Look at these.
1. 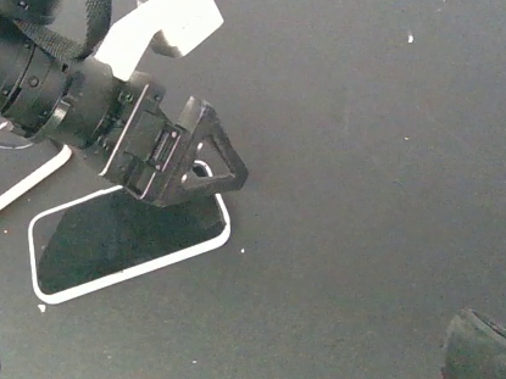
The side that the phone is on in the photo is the left.
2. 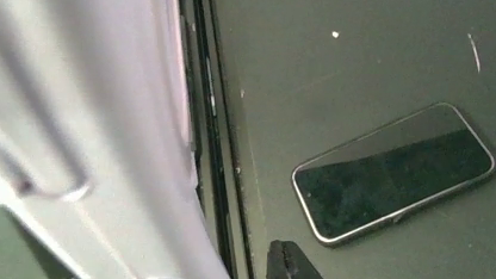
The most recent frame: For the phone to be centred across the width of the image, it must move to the left.
